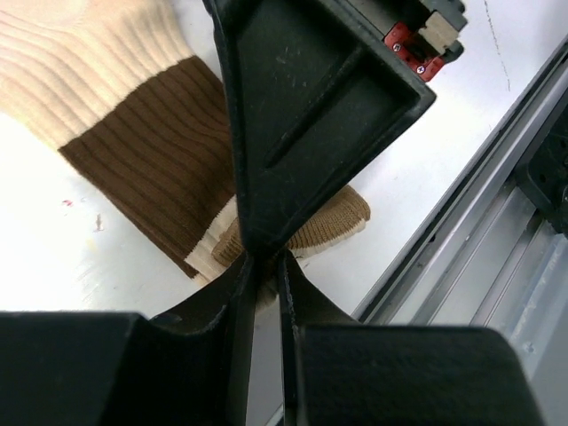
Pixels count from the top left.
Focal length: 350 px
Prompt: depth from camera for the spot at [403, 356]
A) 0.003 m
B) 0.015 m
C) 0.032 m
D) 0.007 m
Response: C

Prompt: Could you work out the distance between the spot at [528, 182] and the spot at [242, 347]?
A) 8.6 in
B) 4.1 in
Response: A

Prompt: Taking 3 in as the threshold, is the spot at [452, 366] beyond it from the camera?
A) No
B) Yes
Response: A

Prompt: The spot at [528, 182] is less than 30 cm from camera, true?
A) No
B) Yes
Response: B

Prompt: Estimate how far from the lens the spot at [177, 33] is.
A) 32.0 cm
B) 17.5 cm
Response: B

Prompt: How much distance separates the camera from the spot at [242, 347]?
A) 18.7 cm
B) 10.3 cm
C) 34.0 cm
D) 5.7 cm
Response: B

